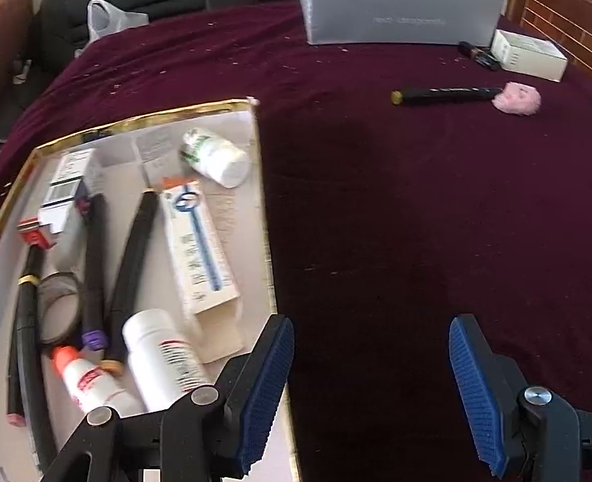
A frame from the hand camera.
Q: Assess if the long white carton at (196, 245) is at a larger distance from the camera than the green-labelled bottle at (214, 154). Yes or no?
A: no
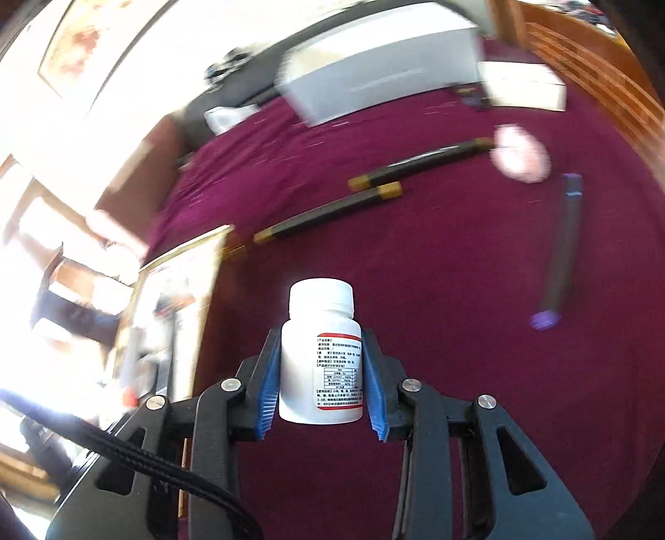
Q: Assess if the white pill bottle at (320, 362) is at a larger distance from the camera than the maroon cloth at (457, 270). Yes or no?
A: no
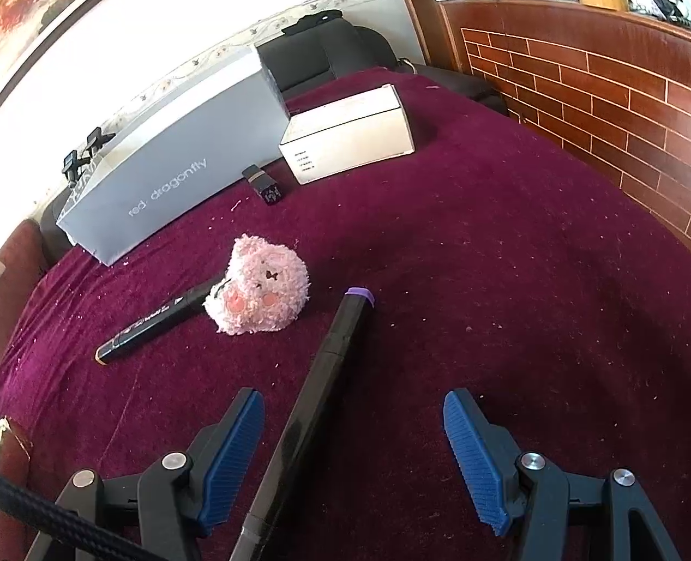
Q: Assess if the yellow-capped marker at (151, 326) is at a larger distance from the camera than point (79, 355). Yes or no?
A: no
